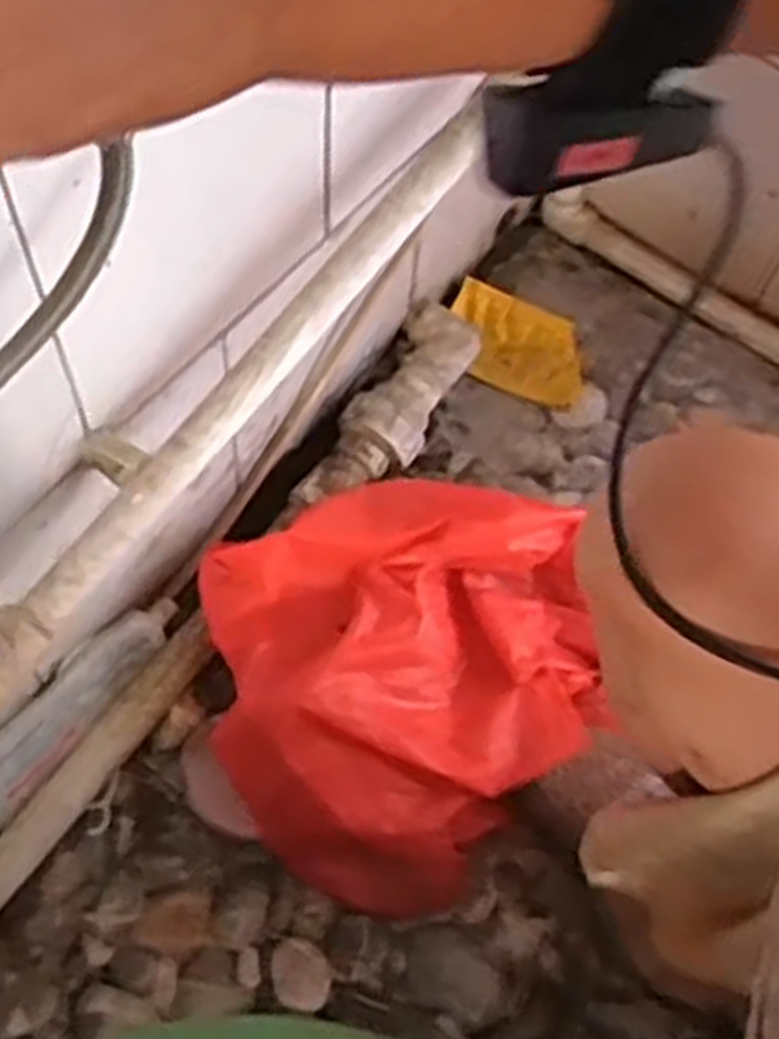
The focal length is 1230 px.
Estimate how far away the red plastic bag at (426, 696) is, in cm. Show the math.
Edge pixels: (401, 478), (401, 916)
True span ≈ 30.5 cm
Span in the image = 916 − 478 = 438 px
Depth = focal length × true span / span in the image = 1230 × 30.5 / 438 = 85.7 cm
